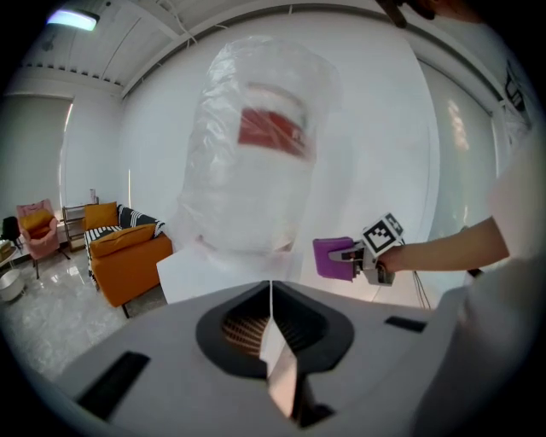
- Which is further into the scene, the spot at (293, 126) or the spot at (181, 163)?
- The spot at (181, 163).
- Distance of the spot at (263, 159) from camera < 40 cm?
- Yes.
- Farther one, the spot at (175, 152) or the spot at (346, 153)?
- The spot at (175, 152).
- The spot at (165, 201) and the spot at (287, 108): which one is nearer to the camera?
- The spot at (287, 108).
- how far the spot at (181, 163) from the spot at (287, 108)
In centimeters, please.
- 103.1 cm.
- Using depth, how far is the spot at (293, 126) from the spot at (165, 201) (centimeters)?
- 127.7 cm.
